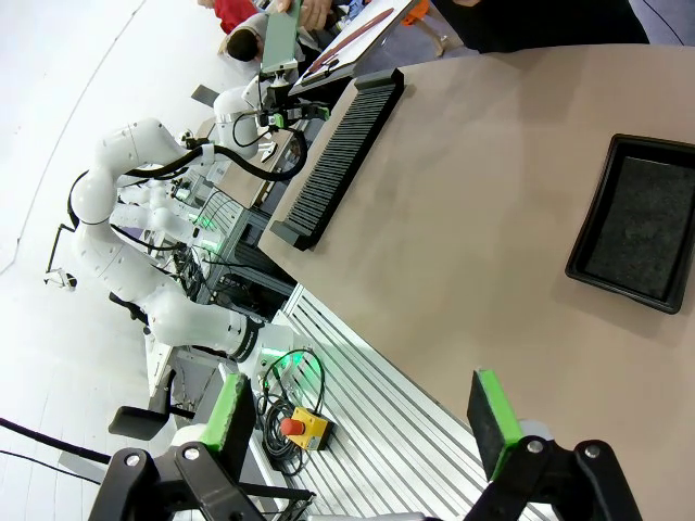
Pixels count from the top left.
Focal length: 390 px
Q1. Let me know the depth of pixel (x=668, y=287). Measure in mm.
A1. about 288 mm

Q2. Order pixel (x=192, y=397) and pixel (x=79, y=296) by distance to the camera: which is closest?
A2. pixel (x=192, y=397)

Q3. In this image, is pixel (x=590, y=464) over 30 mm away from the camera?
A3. yes

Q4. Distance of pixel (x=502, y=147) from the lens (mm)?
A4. about 549 mm

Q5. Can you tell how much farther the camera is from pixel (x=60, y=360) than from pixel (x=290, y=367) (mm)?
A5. about 2129 mm

